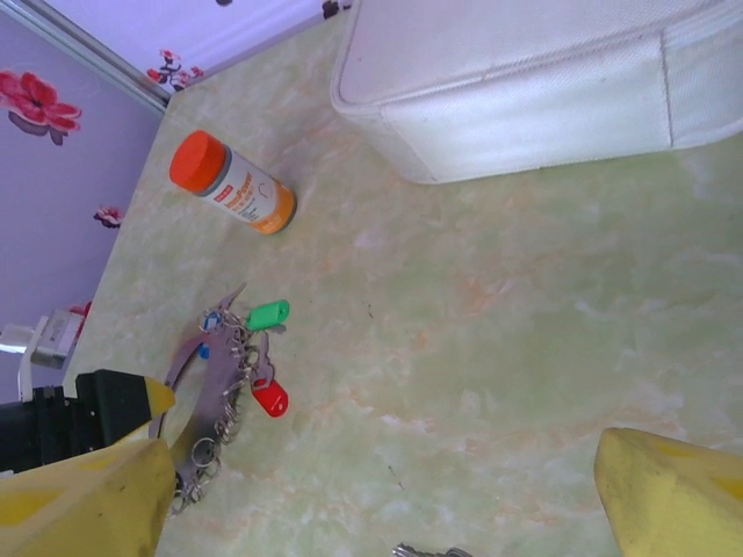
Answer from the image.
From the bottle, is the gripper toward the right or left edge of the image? right
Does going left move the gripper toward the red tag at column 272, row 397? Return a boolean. true
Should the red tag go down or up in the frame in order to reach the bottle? up
